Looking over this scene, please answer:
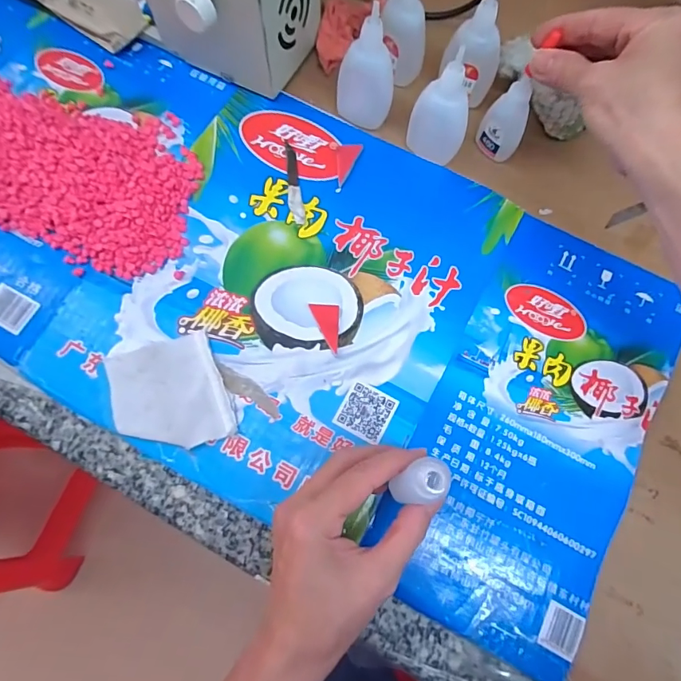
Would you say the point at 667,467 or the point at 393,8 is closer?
the point at 667,467

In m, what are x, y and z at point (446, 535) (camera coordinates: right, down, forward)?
(0.069, 0.127, 0.291)

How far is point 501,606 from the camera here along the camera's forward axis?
27.8cm

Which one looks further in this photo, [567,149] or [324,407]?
[567,149]

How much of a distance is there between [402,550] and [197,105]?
0.37 metres

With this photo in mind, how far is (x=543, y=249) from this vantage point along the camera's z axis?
34.3cm

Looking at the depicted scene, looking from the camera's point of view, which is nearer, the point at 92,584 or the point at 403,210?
the point at 403,210

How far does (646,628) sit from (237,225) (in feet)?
1.28

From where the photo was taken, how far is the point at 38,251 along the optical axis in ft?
1.10

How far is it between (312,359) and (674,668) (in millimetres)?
300

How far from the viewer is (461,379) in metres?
0.32

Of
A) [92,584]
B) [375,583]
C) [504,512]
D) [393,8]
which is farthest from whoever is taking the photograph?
[92,584]

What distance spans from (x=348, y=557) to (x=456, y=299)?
194 mm

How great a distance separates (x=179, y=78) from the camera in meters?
0.38

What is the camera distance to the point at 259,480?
29.8 centimetres

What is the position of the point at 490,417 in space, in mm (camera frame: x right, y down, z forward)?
(105, 54, 312)

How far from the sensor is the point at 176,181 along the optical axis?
348 millimetres

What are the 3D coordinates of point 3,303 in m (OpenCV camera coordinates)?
(-0.241, -0.027, 0.326)

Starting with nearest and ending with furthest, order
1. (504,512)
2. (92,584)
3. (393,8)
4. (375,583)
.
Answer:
(375,583)
(504,512)
(393,8)
(92,584)

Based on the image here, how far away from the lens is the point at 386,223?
0.35m

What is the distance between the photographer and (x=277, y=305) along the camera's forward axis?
12.99 inches

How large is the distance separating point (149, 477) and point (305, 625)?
14.7 centimetres

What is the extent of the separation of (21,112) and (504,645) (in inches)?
20.25
